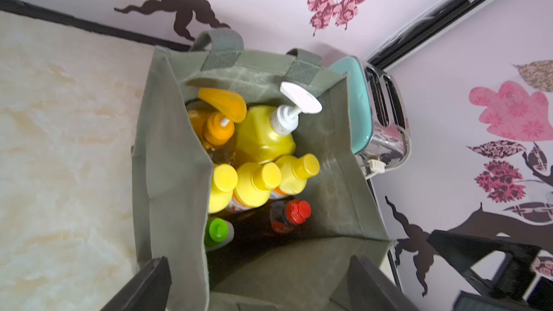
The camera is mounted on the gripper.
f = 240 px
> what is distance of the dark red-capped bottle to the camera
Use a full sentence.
The picture puts the dark red-capped bottle at a depth of 35.0 cm.
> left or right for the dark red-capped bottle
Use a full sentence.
To bring the tool in line with the dark red-capped bottle, nudge it right.
